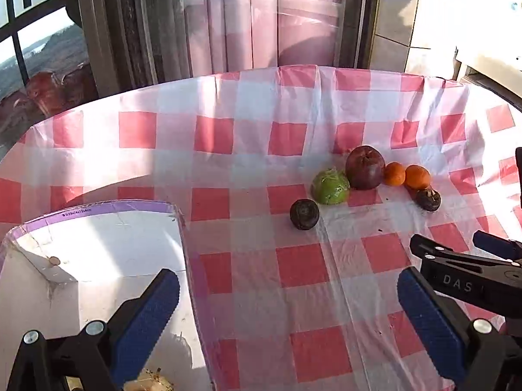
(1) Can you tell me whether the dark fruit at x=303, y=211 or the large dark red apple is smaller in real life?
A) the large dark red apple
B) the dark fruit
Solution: B) the dark fruit
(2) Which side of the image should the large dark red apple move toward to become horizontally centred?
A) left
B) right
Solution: A) left
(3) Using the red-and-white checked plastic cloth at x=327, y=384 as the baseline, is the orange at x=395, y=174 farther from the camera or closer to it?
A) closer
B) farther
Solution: B) farther
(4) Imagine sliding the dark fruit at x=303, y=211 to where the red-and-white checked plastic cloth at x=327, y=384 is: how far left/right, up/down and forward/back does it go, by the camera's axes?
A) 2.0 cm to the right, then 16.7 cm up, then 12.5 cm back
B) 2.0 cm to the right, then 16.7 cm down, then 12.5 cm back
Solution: B) 2.0 cm to the right, then 16.7 cm down, then 12.5 cm back
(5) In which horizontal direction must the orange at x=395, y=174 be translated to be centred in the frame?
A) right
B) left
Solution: B) left
